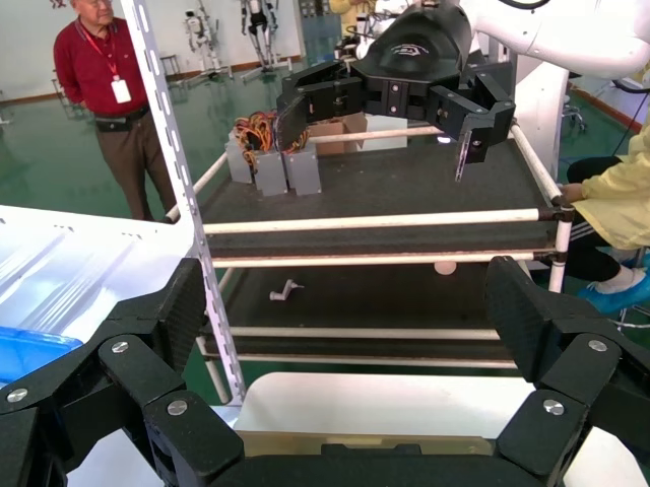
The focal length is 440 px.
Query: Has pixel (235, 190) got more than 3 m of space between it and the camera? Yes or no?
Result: no
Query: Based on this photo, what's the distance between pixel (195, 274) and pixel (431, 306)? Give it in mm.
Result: 1325 mm
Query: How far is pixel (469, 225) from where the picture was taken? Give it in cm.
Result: 121.1 cm
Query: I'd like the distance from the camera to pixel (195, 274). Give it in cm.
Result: 14.7 cm
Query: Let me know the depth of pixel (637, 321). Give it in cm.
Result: 190.9 cm
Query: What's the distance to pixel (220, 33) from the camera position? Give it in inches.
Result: 221.0 in
